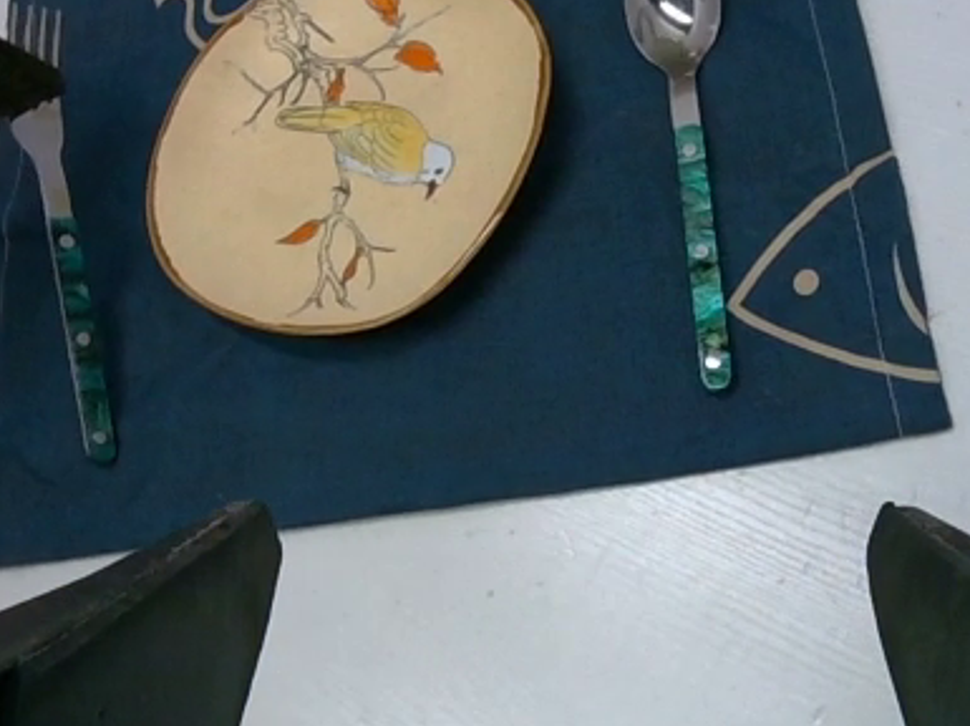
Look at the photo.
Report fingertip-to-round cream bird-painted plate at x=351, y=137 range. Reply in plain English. The separation between the fingertips and the round cream bird-painted plate at x=351, y=137 measures 35.4 cm.
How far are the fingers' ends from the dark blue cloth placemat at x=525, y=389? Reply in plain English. The distance from the fingertips to the dark blue cloth placemat at x=525, y=389 is 25.6 cm.
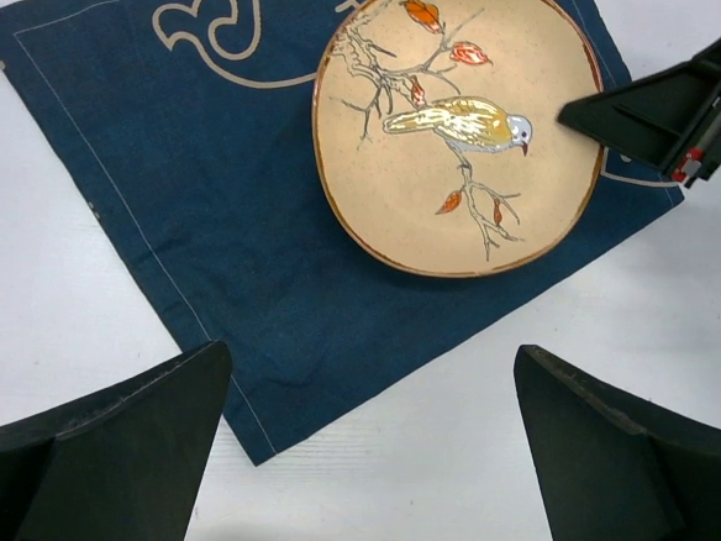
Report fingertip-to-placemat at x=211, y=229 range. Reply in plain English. The separation between the fingertips and the placemat at x=211, y=229 measures 25.0 cm.
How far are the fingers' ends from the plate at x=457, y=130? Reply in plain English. The distance from the fingertips to the plate at x=457, y=130 is 22.0 cm.
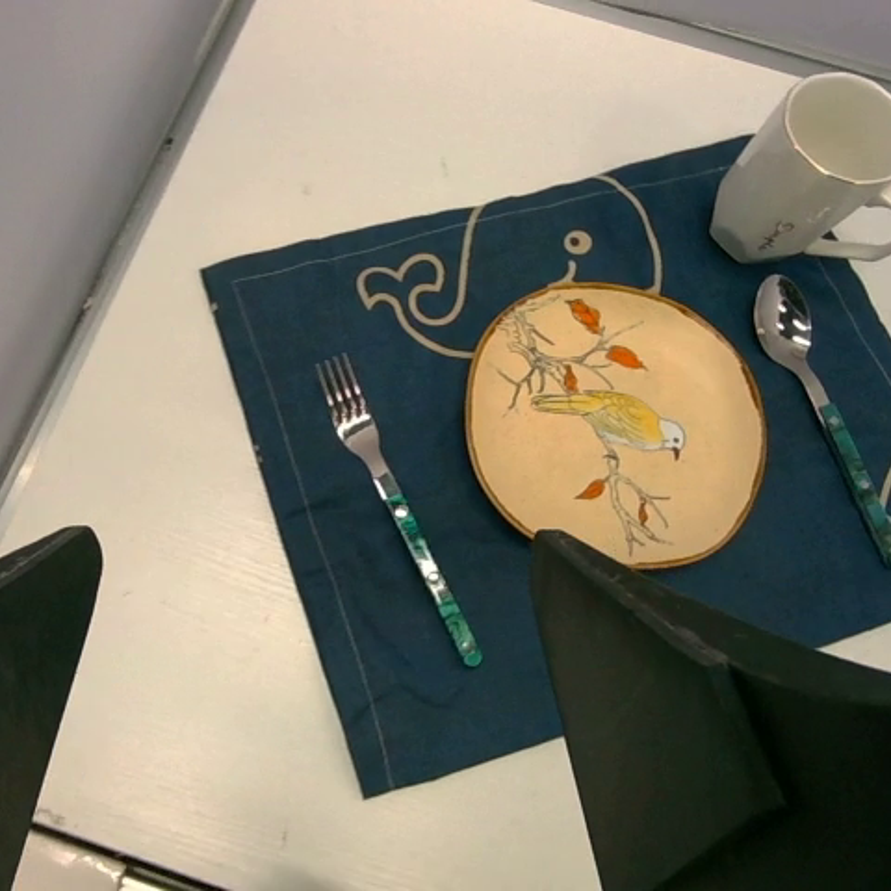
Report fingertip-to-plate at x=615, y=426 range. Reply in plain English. The separation between the fingertips and the plate at x=615, y=426 measures 38.2 cm.
